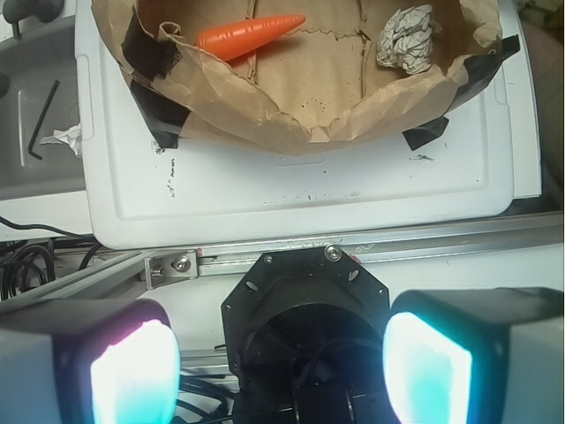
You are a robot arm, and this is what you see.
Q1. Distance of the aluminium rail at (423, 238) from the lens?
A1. roughly 286 mm

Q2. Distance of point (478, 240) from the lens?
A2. roughly 286 mm

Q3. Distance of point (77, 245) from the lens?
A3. roughly 320 mm

